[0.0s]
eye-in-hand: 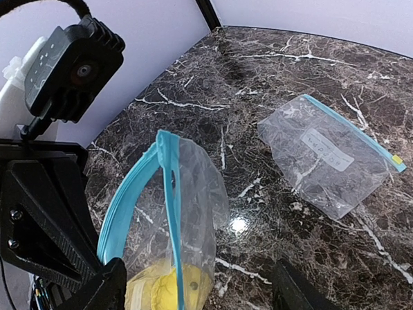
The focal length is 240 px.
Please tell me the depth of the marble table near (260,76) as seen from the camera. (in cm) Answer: 44.4 centimetres
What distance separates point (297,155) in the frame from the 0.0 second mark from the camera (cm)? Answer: 31.4 centimetres
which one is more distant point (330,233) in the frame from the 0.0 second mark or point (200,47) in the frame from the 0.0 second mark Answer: point (200,47) in the frame from the 0.0 second mark
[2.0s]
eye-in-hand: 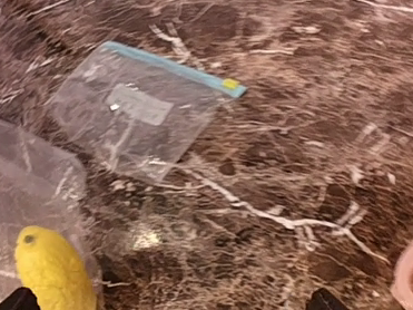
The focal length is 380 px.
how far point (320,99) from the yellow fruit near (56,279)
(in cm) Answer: 27.3 centimetres
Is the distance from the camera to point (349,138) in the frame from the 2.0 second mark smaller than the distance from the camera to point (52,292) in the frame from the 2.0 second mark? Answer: nope
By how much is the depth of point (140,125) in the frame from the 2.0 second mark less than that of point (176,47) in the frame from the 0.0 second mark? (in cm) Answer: 27.9 centimetres
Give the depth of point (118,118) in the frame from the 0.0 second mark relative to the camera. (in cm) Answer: 57.3 centimetres
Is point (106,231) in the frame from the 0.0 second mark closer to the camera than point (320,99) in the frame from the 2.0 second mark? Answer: yep
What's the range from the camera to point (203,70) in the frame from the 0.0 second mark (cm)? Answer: 53.8 centimetres
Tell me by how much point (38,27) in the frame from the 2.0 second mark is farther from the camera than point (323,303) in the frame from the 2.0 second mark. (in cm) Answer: 43.3 centimetres
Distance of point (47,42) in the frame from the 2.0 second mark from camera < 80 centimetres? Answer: yep
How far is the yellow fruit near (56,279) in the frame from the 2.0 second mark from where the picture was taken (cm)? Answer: 25.2 centimetres
